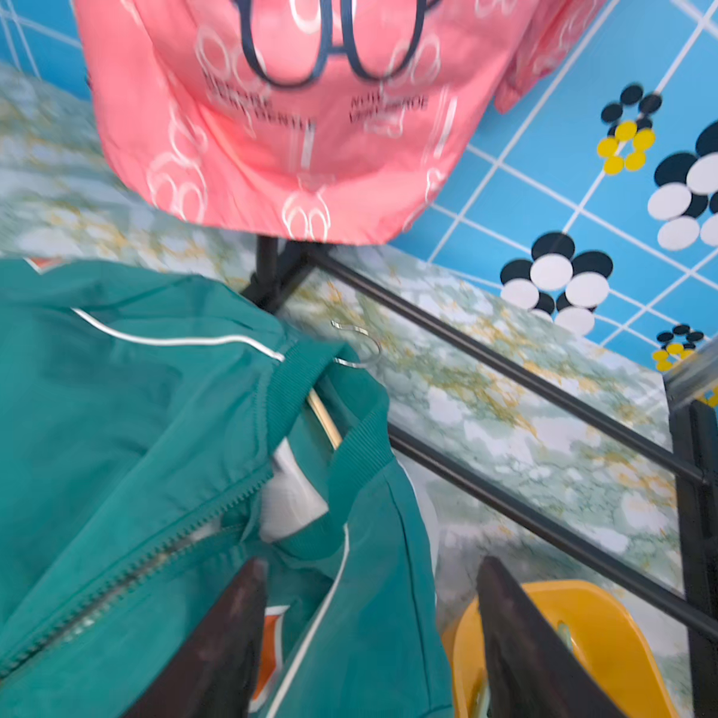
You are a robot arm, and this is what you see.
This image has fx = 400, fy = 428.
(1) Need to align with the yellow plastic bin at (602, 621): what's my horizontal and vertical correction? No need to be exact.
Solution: The move is 18 centimetres right and 23 centimetres down.
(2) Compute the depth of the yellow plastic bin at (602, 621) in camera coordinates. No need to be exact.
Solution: It's 32 centimetres away.
